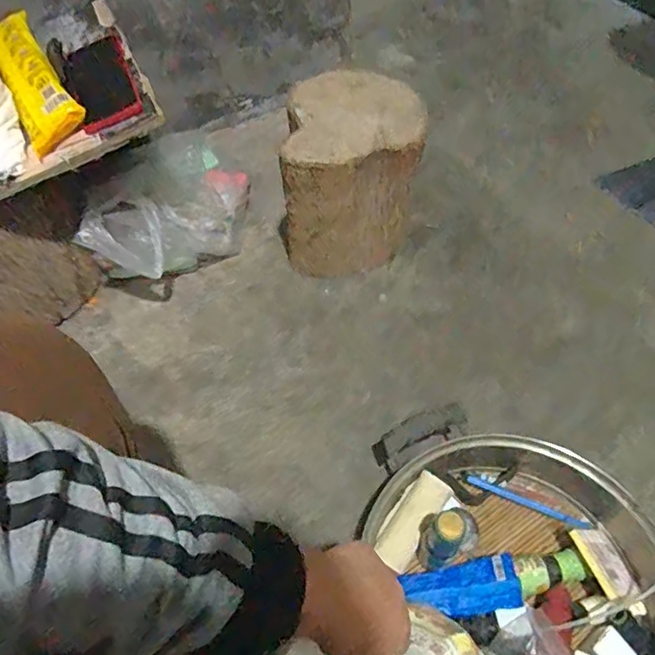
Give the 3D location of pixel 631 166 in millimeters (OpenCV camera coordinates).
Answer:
(625, -331, 1115)

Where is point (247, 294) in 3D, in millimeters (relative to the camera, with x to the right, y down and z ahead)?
(-141, -59, 959)

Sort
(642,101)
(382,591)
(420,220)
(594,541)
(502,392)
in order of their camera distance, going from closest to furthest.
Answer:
(382,591), (594,541), (502,392), (420,220), (642,101)

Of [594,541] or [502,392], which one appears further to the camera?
[502,392]

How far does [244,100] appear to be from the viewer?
127.5 cm

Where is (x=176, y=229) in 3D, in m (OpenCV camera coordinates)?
(-0.260, -0.168, 0.930)

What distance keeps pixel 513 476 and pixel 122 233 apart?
718 millimetres

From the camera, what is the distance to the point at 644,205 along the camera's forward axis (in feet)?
3.442

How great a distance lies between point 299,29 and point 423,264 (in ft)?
2.120

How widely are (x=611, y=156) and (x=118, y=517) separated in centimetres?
119.8

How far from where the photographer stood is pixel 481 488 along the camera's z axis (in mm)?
698

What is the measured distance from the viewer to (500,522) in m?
0.703

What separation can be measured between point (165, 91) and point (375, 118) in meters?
0.619

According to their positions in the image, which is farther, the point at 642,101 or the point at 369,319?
the point at 642,101

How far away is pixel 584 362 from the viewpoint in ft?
2.734

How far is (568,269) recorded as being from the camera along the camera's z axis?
0.956 meters

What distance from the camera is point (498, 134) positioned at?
1.177 metres

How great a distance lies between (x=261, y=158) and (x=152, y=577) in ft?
3.499

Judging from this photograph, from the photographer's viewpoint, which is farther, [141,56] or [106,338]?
[141,56]

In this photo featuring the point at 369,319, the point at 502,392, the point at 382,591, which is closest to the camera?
the point at 382,591

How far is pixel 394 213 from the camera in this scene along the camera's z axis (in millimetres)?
869

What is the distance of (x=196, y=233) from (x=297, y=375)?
32.1cm

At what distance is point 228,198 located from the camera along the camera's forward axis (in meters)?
1.013
